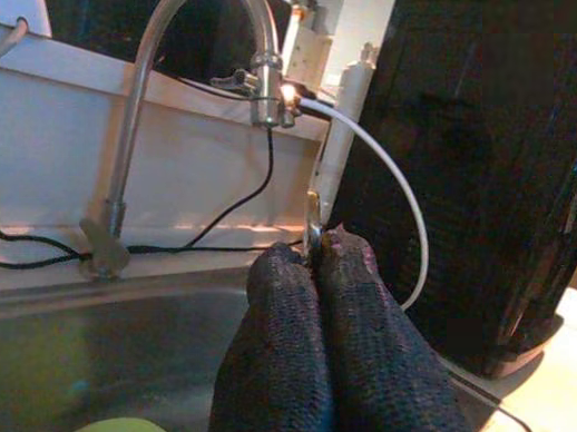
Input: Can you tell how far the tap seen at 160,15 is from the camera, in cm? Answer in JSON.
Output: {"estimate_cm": 42.2}
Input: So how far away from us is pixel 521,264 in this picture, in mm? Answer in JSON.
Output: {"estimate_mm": 502}
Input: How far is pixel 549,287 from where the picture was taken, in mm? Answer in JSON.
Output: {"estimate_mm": 563}
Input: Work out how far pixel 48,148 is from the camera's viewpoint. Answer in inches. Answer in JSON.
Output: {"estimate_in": 17.7}
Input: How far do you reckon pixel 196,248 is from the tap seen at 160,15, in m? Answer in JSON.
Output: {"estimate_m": 0.322}
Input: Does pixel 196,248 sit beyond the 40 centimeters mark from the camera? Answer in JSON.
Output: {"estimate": true}
